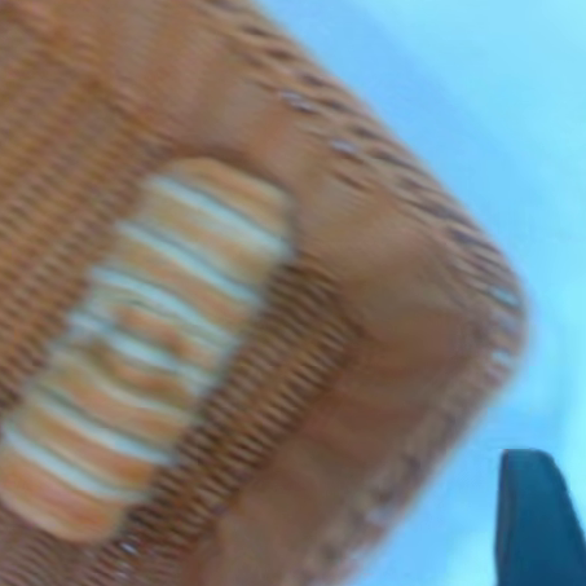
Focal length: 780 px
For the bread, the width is fifty-seven millimetres.
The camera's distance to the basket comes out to three hundred twenty millimetres.
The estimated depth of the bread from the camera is two hundred eighty-five millimetres.
